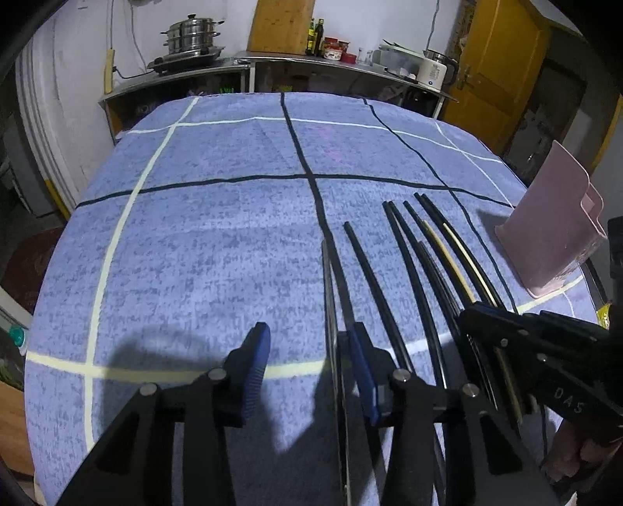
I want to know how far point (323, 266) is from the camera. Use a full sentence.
The distance between the lens and point (323, 266) is 152mm.
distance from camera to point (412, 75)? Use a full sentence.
In this image, the depth of point (412, 75) is roughly 894mm.
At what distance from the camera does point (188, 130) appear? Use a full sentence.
The z-distance from the camera to point (188, 130) is 243mm.
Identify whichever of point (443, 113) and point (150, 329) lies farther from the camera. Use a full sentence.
Measured from the camera, the farther of point (443, 113) and point (150, 329) is point (443, 113).
